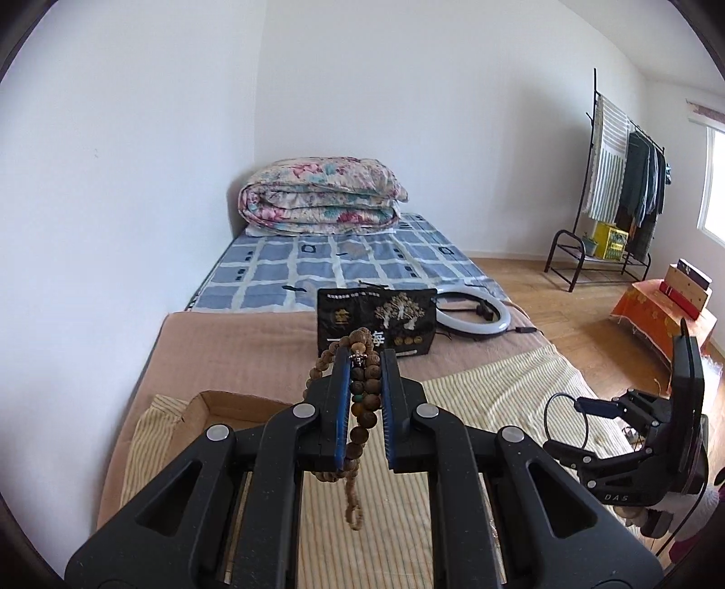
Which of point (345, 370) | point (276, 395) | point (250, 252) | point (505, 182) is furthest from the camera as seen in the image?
point (505, 182)

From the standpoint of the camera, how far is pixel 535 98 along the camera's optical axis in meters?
1.409

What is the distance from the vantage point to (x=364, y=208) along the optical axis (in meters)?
1.224

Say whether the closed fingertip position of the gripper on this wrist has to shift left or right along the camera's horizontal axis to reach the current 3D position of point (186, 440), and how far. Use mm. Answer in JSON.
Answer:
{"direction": "left", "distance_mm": 257}

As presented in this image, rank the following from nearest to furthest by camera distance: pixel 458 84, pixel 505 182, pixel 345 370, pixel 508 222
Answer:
pixel 345 370
pixel 458 84
pixel 505 182
pixel 508 222

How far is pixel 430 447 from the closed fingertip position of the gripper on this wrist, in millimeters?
70

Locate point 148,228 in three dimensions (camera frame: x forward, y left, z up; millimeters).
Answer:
(484, 485, 129)

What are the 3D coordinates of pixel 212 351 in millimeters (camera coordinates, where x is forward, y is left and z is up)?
(518, 321, -142)

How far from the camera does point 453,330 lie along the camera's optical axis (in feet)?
2.065

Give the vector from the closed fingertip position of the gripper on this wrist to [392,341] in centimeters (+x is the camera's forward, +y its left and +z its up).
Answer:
(41.4, -5.7, -7.8)

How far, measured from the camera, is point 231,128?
964 millimetres

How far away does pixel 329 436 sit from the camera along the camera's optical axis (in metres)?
0.068

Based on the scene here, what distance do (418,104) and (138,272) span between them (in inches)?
64.81

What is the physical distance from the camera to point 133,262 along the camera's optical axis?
0.432m

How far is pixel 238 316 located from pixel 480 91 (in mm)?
1881

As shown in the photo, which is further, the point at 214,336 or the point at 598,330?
the point at 598,330

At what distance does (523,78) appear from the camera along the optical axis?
4.364 ft

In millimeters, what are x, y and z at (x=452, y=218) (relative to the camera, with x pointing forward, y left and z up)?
(1814, -611, 456)

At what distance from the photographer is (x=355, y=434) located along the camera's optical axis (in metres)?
0.101

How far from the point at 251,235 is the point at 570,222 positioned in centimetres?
249.4

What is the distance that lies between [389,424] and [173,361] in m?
0.581

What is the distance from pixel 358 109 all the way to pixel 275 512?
171.9 cm

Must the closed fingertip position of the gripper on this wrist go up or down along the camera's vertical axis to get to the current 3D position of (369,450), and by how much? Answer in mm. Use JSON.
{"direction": "down", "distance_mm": 218}

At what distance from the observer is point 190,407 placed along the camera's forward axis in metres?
0.328

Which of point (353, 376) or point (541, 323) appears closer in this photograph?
point (353, 376)

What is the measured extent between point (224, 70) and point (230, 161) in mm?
419

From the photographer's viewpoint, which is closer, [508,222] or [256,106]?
[256,106]
